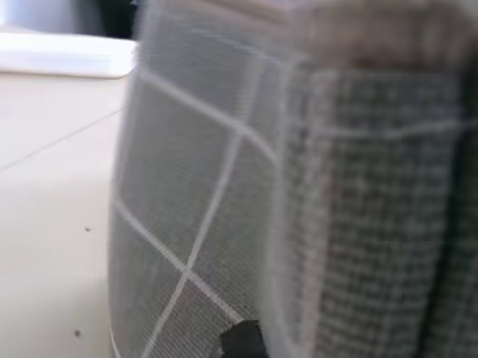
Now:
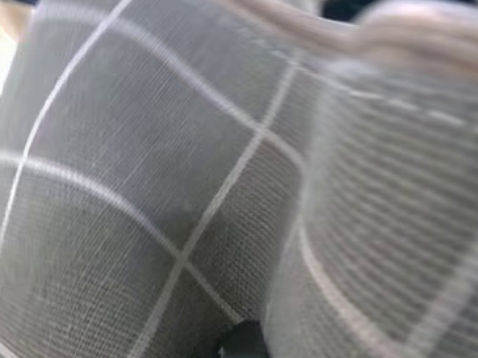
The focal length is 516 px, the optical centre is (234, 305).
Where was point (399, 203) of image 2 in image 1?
moved
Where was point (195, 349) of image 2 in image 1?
moved
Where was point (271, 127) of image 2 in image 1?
moved
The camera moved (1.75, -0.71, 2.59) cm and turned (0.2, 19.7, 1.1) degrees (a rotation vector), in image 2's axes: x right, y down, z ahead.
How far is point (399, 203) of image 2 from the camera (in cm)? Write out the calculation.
In image 1: it moved, so can't triangulate
Depth by eye: about 5.3 cm
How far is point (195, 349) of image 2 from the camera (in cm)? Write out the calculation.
In image 1: it moved, so can't triangulate
Depth by eye: about 8.6 cm
